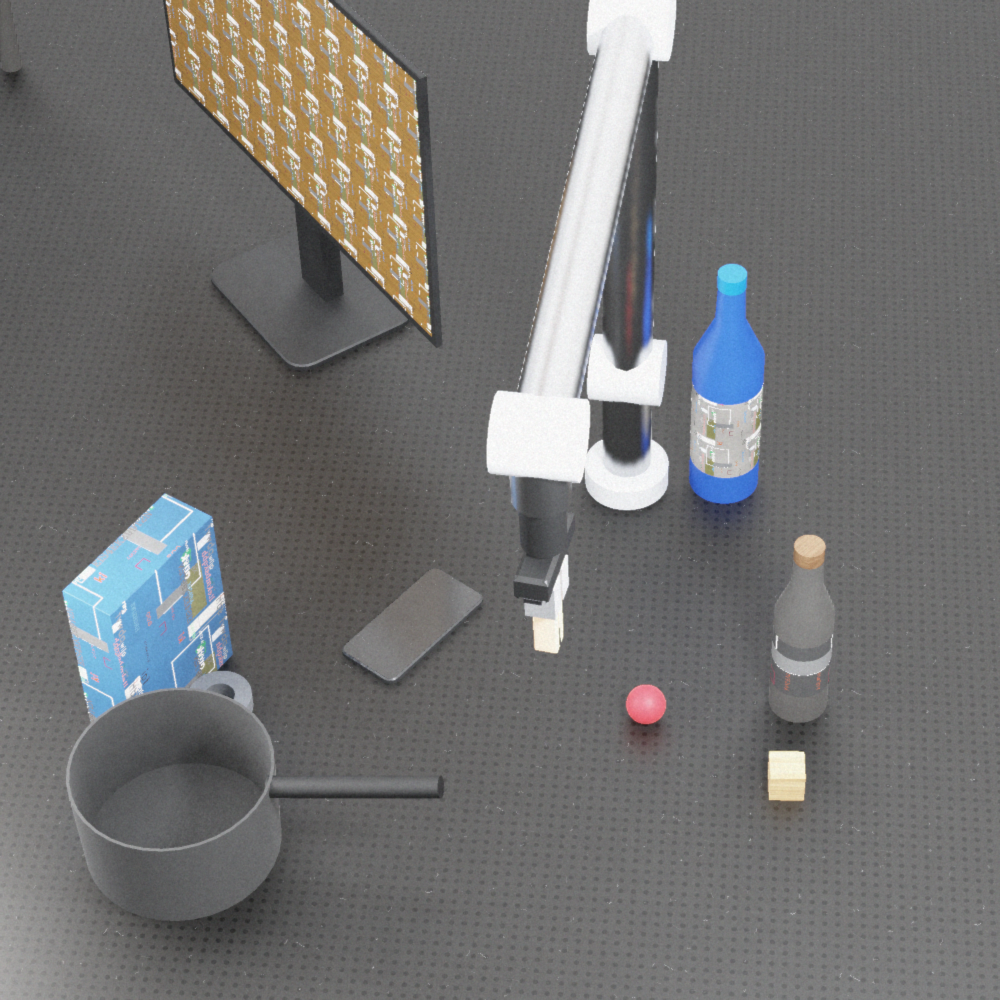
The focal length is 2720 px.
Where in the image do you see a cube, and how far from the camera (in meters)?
(786, 775), 2.679 meters

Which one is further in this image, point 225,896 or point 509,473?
point 225,896

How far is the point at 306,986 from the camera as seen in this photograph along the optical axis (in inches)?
100.88

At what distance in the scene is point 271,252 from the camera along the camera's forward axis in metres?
3.291

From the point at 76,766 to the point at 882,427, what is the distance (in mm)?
1006

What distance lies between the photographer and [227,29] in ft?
10.145

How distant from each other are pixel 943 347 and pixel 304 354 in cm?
74.2

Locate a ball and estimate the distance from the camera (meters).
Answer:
[646,704], 2.746 meters

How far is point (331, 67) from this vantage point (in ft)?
9.461

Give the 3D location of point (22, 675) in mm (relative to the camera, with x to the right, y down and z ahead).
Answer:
(-500, 184, 2843)

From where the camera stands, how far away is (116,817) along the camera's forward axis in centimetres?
270.4

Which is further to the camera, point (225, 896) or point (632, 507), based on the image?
point (632, 507)

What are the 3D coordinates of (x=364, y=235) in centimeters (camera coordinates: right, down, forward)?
(-15.0, -29.3, 300.5)

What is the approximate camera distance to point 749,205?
3.343m

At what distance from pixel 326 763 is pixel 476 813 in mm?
166

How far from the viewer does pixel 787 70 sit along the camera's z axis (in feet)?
11.584

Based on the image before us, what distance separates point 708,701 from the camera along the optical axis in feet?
9.160

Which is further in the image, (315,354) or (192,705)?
(315,354)

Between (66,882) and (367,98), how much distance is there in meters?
0.862
